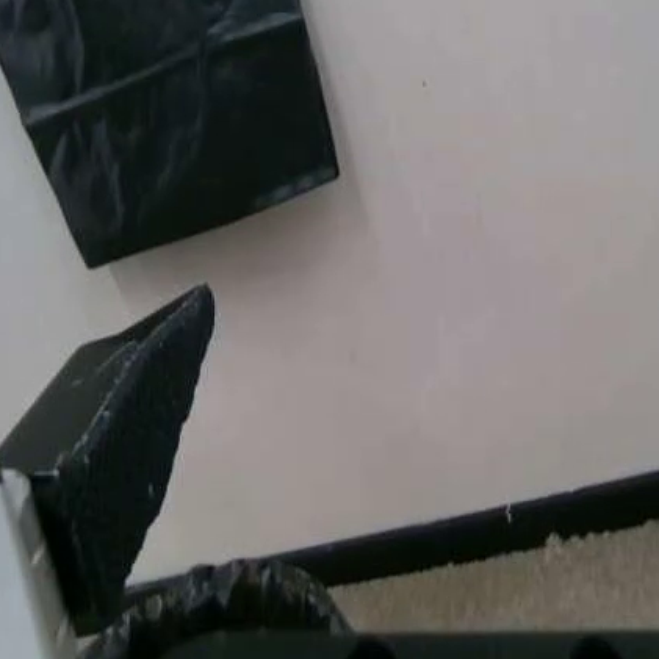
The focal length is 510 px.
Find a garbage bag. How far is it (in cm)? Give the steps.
Position in the image: (151, 38)
Endpoints: (14, 95), (297, 3)
Apparent size = sqrt((297 - 14)^2 + (95 - 3)^2) = 298 px
Real size: about 29.2 cm
Distance from the camera = focal length * real size / apparent size = 510 * 29.2 / 298 = 50.0 cm
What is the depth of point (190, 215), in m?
0.49
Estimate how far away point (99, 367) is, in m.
0.09
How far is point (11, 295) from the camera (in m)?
0.60
